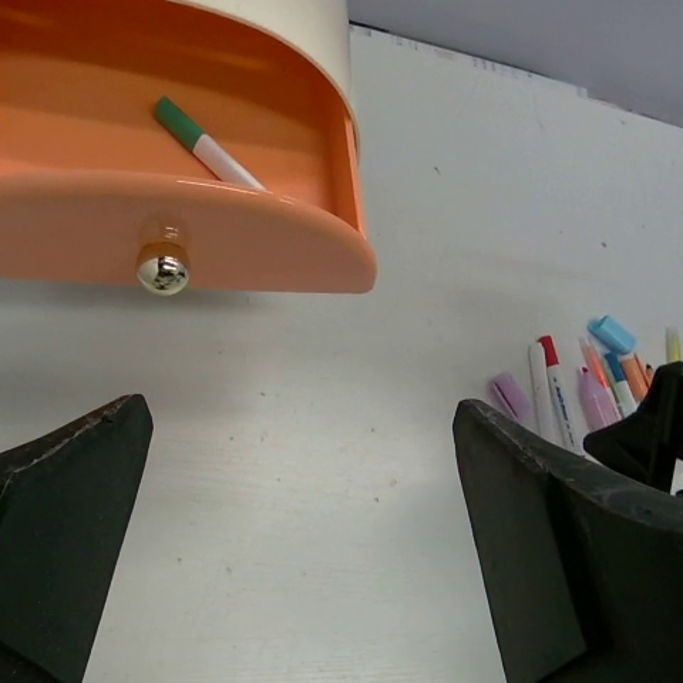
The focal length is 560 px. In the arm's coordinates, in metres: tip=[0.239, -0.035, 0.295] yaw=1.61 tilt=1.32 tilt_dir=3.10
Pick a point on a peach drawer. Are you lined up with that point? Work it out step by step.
Peach drawer: pixel (56, 178)
Spot straight below the gripper: (195, 525)
Offset right in the picture ≈ -0.082 m
Offset up in the picture ≈ 0.090 m
Picture right, in the arm's axes = (cos(yaw), sin(yaw)) = (cos(1.61), sin(1.61)) = (-0.039, 0.999)
Picture up, in the arm's axes = (-sin(yaw), cos(yaw)) = (-0.999, -0.039)
Move = offset right · picture right + offset up · picture up = -0.082 · (-0.039, 0.999) + 0.090 · (-0.999, -0.039) = (-0.087, -0.085) m
Target = tip + move = (0.239, -0.035) + (-0.087, -0.085) = (0.152, -0.120) m
Length of the move = √((-0.087)² + (-0.085)²) = 0.122 m
Lined up (within 0.02 m)? 0.122 ≥ 0.02, so no
